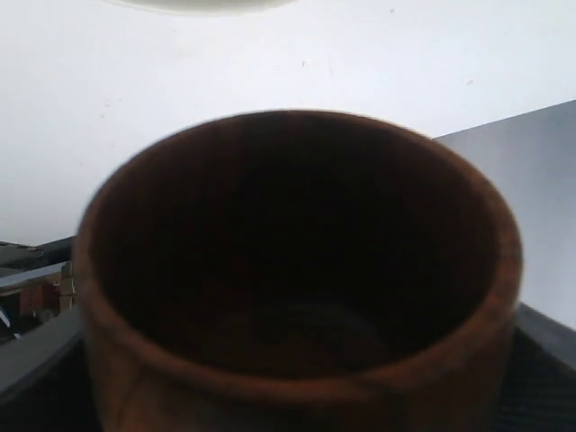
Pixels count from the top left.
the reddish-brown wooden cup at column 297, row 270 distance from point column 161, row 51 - 18.4 cm.
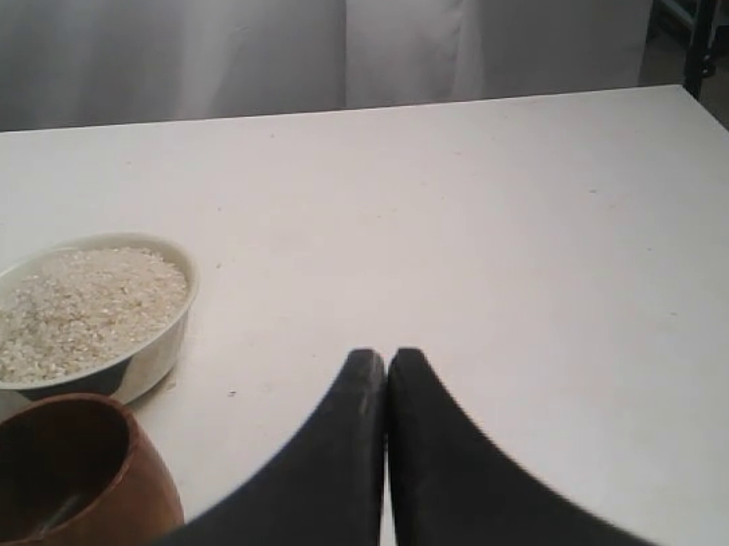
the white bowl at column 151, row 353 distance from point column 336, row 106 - 61.6 cm.
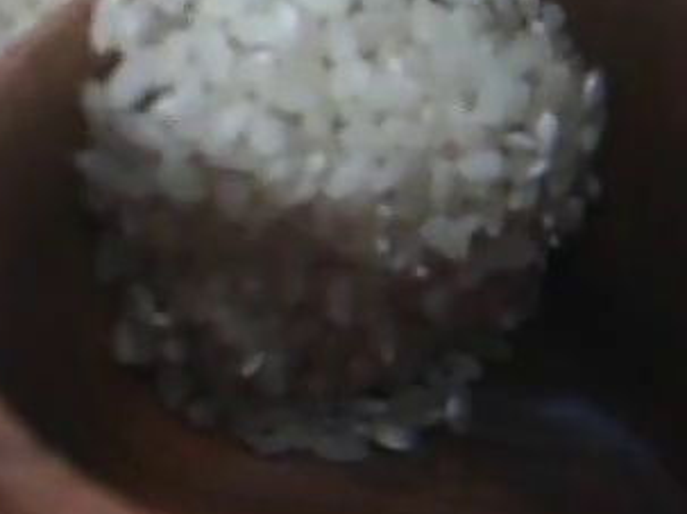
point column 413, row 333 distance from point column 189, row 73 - 3.1 cm.
